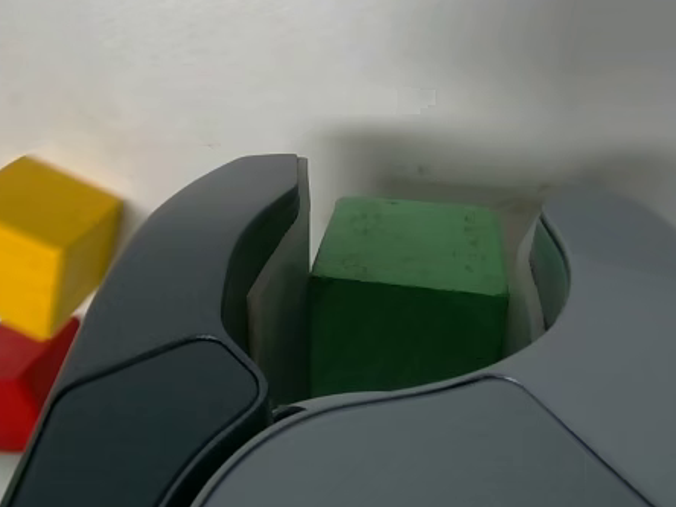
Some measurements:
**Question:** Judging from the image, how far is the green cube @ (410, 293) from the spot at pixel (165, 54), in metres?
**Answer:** Estimated: 0.120 m.

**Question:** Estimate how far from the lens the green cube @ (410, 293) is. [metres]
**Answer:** That's 0.114 m.

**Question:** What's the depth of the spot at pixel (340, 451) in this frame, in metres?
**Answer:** It's 0.061 m away.

